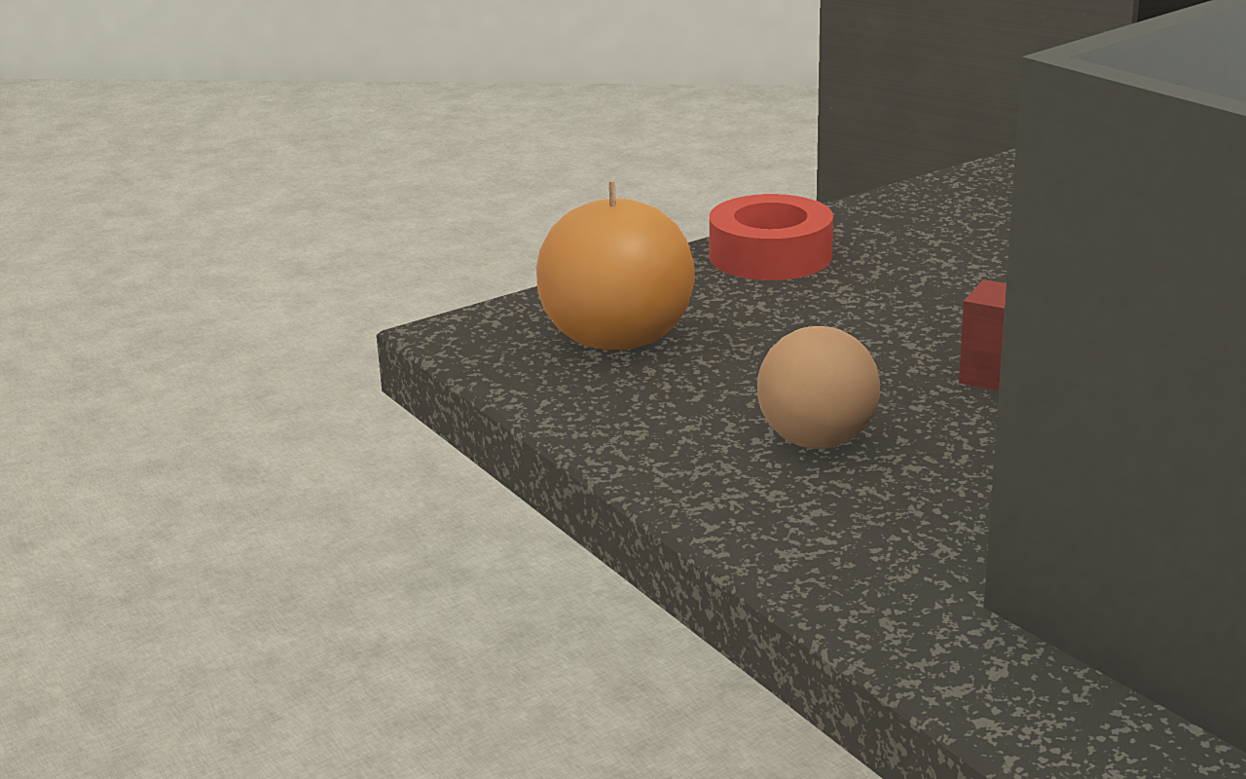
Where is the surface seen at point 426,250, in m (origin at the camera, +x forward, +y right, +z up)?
(3.104, -0.335, 0.237)

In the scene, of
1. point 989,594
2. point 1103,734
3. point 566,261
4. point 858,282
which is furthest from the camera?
point 858,282

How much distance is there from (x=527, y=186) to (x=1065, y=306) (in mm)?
2924

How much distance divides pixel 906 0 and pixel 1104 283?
4.509 feet

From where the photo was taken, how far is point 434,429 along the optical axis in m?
0.720

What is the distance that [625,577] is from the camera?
619 millimetres

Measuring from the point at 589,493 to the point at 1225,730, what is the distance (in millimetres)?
228

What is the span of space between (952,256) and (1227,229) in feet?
1.169

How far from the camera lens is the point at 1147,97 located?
0.444 m

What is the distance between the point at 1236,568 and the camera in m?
0.466

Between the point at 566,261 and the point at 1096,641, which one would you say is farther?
the point at 566,261

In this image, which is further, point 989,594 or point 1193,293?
point 989,594

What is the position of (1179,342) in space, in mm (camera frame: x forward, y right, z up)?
(459, 140, 12)

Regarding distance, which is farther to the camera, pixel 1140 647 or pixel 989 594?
pixel 989 594

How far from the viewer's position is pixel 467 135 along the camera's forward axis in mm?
3647

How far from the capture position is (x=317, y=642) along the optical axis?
6.749 ft

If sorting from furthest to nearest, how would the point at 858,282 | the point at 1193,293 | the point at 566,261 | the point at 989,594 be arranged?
the point at 858,282 > the point at 566,261 > the point at 989,594 > the point at 1193,293

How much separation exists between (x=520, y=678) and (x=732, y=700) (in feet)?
0.769

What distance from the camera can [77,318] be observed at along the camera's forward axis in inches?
113.80

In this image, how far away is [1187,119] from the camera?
1.432 ft

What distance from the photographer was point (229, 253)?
3.119 metres

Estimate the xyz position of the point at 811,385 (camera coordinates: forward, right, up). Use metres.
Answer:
(0.614, 0.064, 0.001)

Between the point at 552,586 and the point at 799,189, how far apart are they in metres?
1.374
